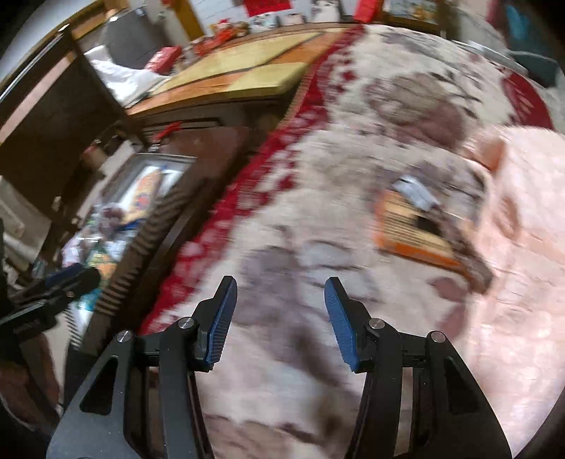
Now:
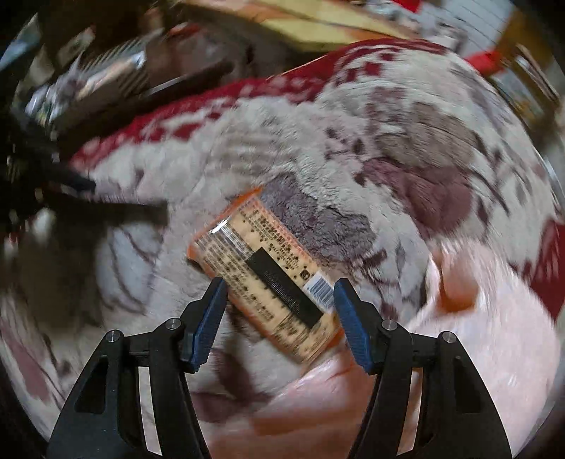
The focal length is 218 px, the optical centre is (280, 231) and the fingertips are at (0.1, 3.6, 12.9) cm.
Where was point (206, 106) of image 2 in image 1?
[274, 163]
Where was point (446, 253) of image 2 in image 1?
[470, 148]
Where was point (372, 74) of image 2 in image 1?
[352, 79]
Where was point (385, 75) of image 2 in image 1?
[360, 75]
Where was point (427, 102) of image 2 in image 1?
[396, 75]
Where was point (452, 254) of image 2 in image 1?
[473, 145]
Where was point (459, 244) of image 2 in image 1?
[472, 137]
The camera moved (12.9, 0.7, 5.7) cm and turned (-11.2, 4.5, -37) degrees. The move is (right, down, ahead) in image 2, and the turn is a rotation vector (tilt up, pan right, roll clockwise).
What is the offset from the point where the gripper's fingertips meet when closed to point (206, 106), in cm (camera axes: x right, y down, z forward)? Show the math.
Match in image 1: (274, 163)
Lens distortion: too large to triangulate
Estimated depth ~ 20.4 cm
Right of the camera ~ -8.2 cm
Down from the camera ~ -13.9 cm
From the fingertips = (right, down, depth) - fingertips = (-8.2, -13.9, 20.4) - (0.1, 3.6, 12.9) = (-8.3, -17.5, 7.5) cm
If I closed now, would that point be between the fingertips? no
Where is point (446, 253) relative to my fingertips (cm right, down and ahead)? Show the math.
Match in image 1: (470, 148)
Lens distortion: too large to triangulate
Estimated depth ~ 15.8 cm
Right of the camera ~ 15.5 cm
Down from the camera ~ 2.1 cm
From the fingertips = (right, down, depth) - fingertips = (15.5, 2.1, 15.8) - (0.1, 3.6, 12.9) = (15.4, -1.5, 2.9) cm
If I closed now, would that point be between the fingertips? no
